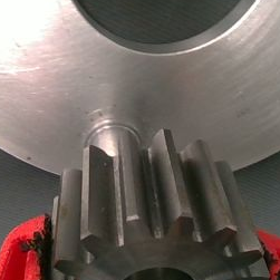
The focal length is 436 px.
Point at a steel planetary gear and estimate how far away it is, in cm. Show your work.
Pixel: (156, 245)
Endpoints: (53, 226), (263, 251)
Apparent size = √((263 - 53)² + (251 - 226)²) = 211 px
Physical size ≈ 3.8 cm
Depth = focal length · physical size / apparent size = 436 · 3.8 / 211 = 7.9 cm
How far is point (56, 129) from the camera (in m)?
0.122
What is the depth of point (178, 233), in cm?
7.3
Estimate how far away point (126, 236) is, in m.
0.074
